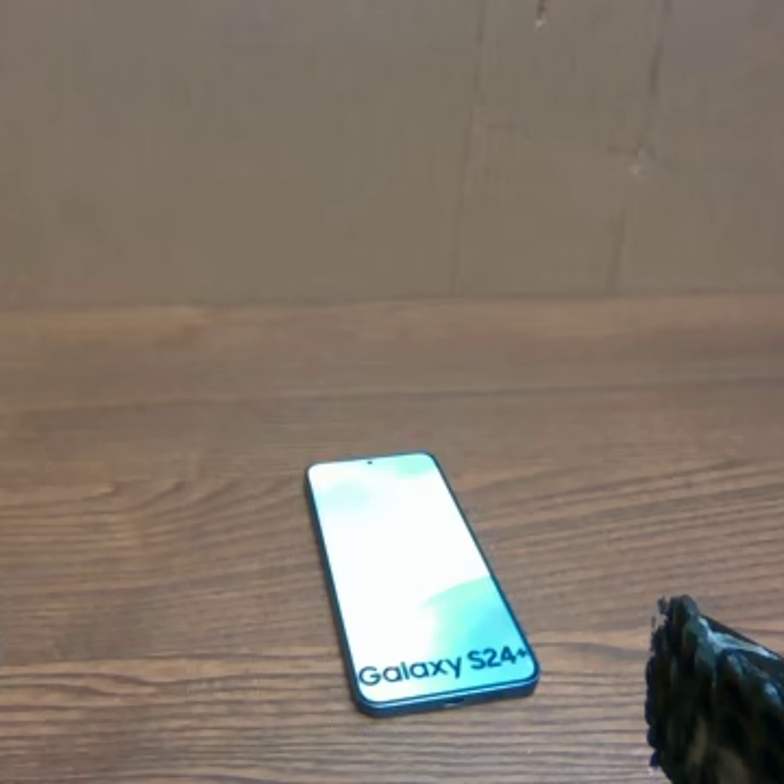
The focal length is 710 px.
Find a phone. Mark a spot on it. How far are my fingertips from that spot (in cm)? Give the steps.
Where the fingertips would meet: pixel (319, 643), depth ≈ 9.5 cm
Phone: pixel (438, 652), depth ≈ 28.8 cm
Ahead = object depth − fingertip depth = 28.8 − 9.5 = 19.3 cm
Right of the fingertips ≈ 4.7 cm
Down from the fingertips ≈ 7.2 cm
Distance = √(ahead² + right² + down²) = √(19.3² + 4.7² + 7.2²) = 21.1 cm
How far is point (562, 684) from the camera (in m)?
0.283
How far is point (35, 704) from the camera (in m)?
0.275
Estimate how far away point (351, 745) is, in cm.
26.1
